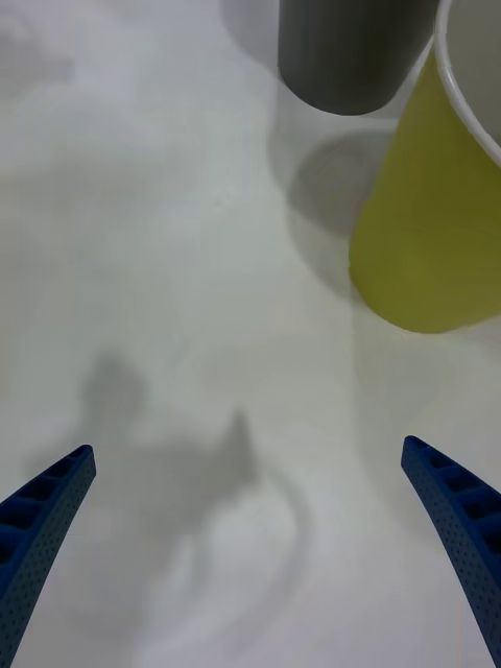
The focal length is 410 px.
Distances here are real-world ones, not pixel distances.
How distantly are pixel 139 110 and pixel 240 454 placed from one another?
38.0 centimetres

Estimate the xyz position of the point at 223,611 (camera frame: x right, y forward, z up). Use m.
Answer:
(-0.018, 0.318, -0.215)

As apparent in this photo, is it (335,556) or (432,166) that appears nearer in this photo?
(432,166)

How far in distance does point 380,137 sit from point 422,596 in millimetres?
471

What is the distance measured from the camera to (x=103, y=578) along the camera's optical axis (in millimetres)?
310

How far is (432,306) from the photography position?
1.121ft

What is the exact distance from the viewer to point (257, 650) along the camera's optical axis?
314mm

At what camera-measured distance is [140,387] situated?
0.36 m

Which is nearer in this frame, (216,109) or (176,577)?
(176,577)

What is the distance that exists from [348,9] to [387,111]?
141mm

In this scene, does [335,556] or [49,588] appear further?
[335,556]

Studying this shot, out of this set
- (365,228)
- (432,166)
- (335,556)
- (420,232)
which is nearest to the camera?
(432,166)

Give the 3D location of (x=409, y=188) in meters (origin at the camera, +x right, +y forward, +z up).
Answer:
(0.108, 0.270, 0.099)

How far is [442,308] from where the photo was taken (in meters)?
0.34

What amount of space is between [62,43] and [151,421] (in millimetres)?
434

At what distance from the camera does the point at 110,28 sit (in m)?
0.47

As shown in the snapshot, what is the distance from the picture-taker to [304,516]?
1.143ft

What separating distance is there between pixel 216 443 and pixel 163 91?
1.278 ft

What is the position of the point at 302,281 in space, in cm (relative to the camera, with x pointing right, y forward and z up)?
(5.6, 41.1, 5.6)

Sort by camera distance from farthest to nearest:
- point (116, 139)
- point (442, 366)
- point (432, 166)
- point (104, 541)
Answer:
point (116, 139), point (442, 366), point (104, 541), point (432, 166)

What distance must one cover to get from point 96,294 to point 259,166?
0.729 ft

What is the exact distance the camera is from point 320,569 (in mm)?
338

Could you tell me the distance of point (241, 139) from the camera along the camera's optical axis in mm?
453
